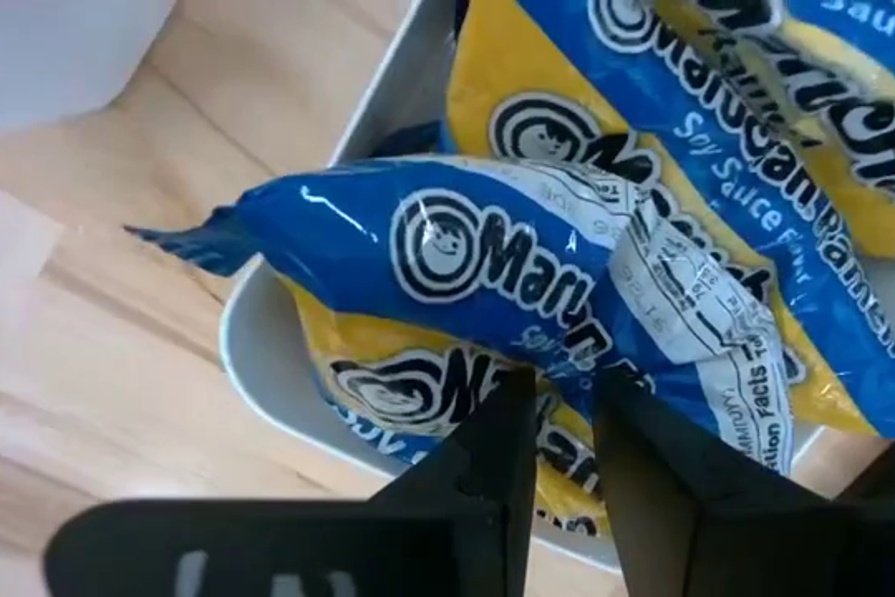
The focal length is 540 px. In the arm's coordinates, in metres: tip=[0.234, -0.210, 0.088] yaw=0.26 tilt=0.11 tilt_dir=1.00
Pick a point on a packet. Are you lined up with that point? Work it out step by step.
Packet: pixel (584, 88)
Where the gripper would land: (565, 394)
Error right in the image ~ 0.002 m
Error up in the image ~ 0.058 m
Image right, in the arm's axes = (cos(yaw), sin(yaw)) = (cos(0.26), sin(0.26)) = (0.966, 0.257)
Image up, in the arm's axes = (-sin(yaw), cos(yaw)) = (-0.257, 0.966)
Move = error right * image right + error up * image up = 0.002 * (0.966, 0.257) + 0.058 * (-0.257, 0.966) = (-0.013, 0.057) m
Target = tip + move = (0.234, -0.210) + (-0.013, 0.057) = (0.221, -0.153) m
Distance to move = sqrt((-0.013)**2 + 0.057**2) = 0.058 m
Lined up (within 0.02 m)? 0.058 >= 0.02, so no
